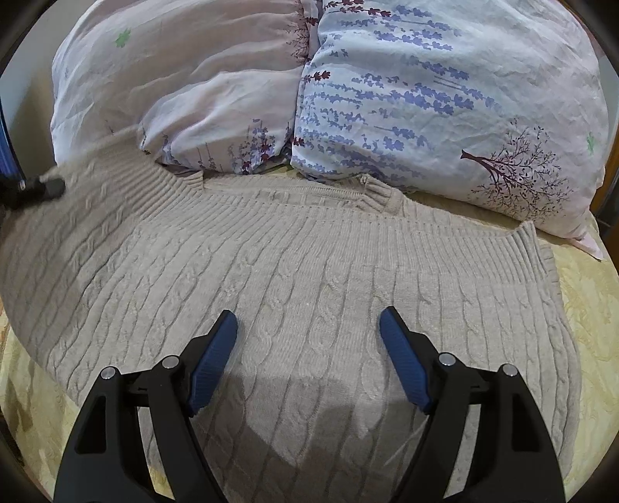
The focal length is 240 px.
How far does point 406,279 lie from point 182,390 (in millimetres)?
122

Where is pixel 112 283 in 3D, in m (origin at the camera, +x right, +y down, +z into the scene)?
(-0.140, 0.023, 0.127)

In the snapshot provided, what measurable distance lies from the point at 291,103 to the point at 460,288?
21.9 cm

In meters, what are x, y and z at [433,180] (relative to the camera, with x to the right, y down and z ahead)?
(0.105, -0.060, 0.175)

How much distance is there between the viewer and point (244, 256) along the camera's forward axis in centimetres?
14.5

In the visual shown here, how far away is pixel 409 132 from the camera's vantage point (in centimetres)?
15.9

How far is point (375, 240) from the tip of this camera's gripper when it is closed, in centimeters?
6.7

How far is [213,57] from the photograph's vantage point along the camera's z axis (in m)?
0.166

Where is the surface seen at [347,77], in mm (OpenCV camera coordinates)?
(32, -142, 156)

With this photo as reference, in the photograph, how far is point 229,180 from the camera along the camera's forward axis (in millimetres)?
231

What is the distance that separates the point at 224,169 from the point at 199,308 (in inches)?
6.83

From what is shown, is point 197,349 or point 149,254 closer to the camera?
point 197,349

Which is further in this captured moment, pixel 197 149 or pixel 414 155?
pixel 197 149

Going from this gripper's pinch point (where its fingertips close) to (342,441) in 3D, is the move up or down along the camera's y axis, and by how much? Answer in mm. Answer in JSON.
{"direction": "down", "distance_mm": 40}

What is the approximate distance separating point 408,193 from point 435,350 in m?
0.153

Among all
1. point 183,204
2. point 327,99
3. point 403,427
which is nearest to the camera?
point 403,427

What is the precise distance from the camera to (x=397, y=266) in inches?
5.40

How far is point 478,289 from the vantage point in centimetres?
11.9

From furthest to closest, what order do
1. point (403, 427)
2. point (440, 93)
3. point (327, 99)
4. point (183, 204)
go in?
point (183, 204) > point (327, 99) > point (440, 93) > point (403, 427)

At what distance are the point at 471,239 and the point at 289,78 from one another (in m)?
0.222

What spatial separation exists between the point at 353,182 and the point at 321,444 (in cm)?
19.0

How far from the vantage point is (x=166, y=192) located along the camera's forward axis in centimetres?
20.9

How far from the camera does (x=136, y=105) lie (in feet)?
0.598

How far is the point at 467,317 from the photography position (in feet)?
0.348

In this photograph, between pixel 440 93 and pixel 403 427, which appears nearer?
pixel 403 427

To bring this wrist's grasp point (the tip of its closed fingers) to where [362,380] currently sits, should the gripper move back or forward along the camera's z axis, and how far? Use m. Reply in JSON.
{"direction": "back", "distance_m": 0.037}

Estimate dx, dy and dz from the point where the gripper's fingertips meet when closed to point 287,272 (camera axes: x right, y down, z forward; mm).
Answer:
(-14, -25, 6)
